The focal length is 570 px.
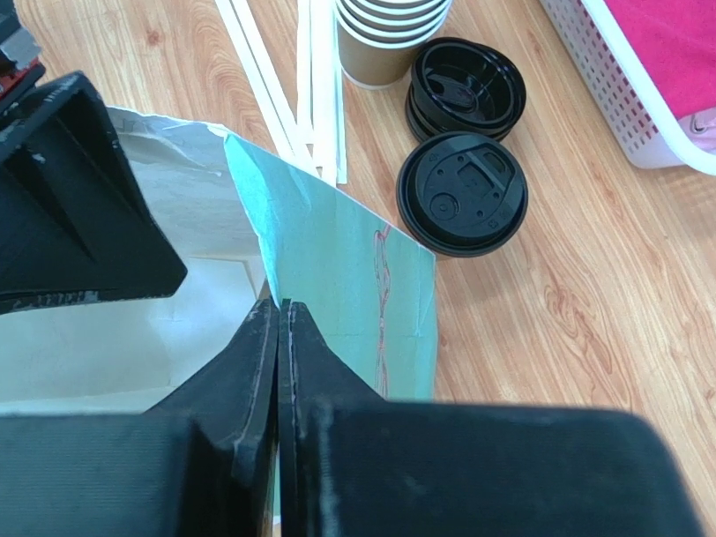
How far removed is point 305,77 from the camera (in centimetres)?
50.4

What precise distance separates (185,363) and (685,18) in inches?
18.29

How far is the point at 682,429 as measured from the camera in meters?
0.485

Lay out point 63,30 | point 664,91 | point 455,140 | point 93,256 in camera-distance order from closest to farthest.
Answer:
1. point 93,256
2. point 455,140
3. point 664,91
4. point 63,30

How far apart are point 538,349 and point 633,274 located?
0.341 feet

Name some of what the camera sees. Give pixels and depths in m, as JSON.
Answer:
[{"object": "single round black lid", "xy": [464, 192], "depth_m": 0.392}]

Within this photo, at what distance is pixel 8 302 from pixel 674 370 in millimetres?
500

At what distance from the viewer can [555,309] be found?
1.615 feet

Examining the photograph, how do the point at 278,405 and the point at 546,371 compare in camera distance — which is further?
the point at 546,371

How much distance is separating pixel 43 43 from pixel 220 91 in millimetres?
175

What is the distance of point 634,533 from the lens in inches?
1.28

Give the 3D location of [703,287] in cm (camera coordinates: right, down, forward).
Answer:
(28.0, 1.4, 51.0)

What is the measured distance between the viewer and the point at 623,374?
48.9 centimetres

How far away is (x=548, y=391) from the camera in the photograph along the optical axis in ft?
1.571

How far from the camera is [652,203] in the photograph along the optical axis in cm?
51.9

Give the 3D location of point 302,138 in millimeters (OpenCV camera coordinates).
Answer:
(-50, -114, 493)

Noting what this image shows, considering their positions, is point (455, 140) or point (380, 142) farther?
point (380, 142)

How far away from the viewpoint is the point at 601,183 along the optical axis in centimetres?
51.8
